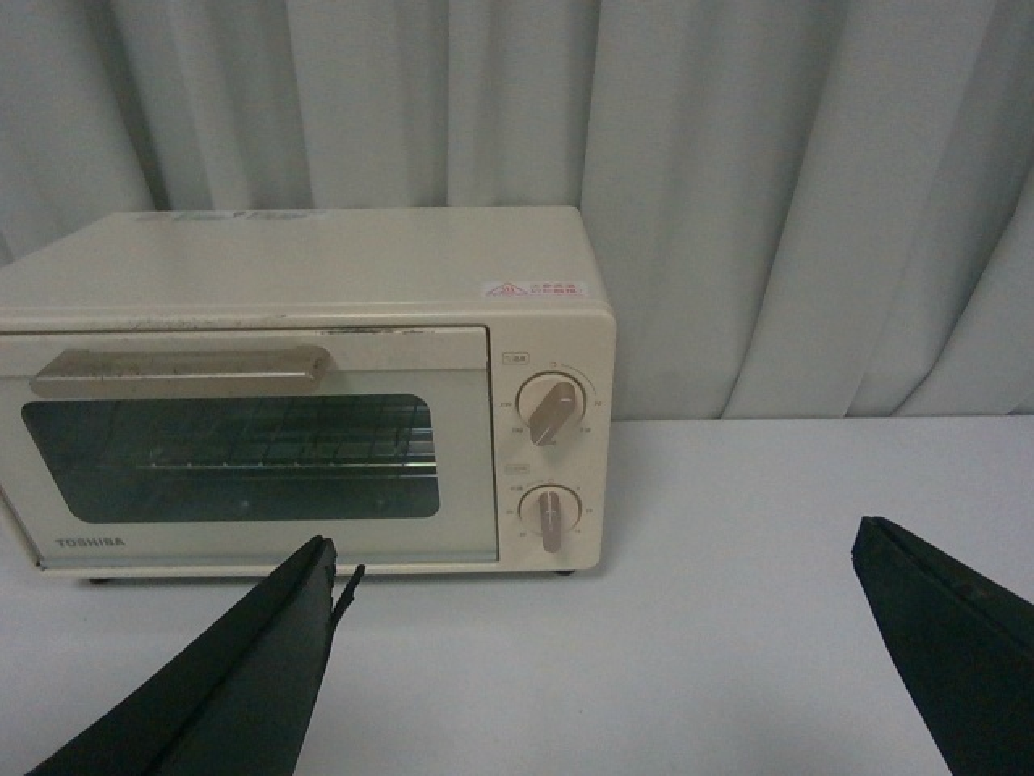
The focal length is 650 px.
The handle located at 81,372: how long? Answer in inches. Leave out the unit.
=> 5.2
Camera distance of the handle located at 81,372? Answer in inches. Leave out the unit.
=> 11.6
